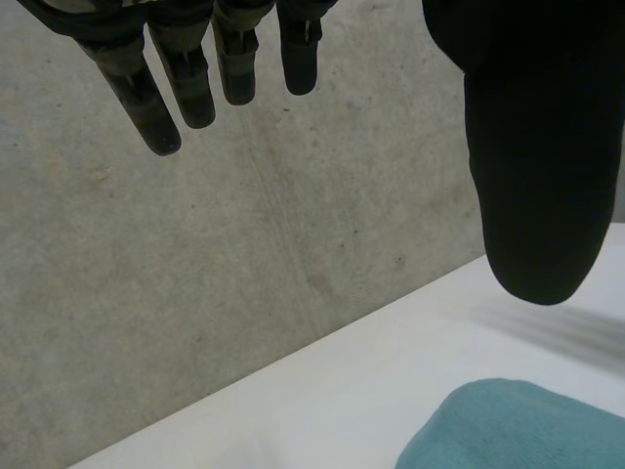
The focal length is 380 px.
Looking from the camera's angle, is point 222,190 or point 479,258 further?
point 479,258

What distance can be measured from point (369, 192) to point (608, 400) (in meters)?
0.483

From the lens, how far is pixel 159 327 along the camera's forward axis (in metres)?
0.636

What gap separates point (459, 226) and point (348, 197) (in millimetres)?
281

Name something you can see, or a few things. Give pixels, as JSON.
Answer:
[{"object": "towel", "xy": [518, 430]}]

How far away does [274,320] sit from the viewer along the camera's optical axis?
70.8 cm

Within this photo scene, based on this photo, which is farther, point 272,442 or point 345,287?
point 345,287

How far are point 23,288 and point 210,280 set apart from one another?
269 mm

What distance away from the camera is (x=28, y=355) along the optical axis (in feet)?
1.871

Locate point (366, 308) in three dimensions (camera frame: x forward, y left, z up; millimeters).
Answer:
(777, -108, -143)

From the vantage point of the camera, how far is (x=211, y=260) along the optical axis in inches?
25.91

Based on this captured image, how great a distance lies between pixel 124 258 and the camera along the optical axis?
0.608 metres

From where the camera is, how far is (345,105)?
2.380ft

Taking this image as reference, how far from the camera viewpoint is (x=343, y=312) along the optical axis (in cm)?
75.8

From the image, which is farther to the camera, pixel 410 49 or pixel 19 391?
pixel 410 49

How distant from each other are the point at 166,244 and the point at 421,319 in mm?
462

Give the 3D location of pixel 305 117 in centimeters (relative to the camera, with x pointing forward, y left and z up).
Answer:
(69.8, 1.5, 21.9)

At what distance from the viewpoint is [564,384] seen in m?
0.457
